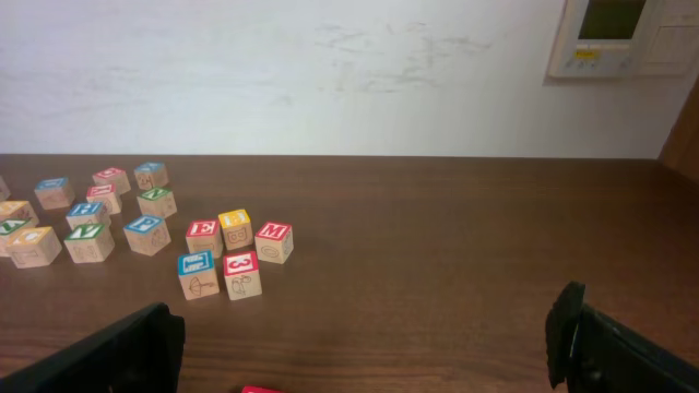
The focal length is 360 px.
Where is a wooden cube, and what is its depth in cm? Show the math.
Pixel: (202, 236)
Endpoints: (186, 240), (221, 238)
Size in pixels = sqrt((221 - 186)**2 + (240 - 238)**2) = 35 px
Actual size ~ 3.5 cm
Distance from the camera = focal length * actual size / size in pixels = 360 * 3.5 / 35 = 36.0 cm
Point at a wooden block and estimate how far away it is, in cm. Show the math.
Pixel: (275, 236)
Endpoints: (274, 223), (274, 261)
Size in pixels = 261 - 223 = 38 px
Actual size ~ 4.0 cm
Distance from the camera = focal length * actual size / size in pixels = 360 * 4.0 / 38 = 37.9 cm
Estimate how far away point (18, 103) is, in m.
0.587
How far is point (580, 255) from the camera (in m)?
0.391
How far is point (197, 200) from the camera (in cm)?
49.0
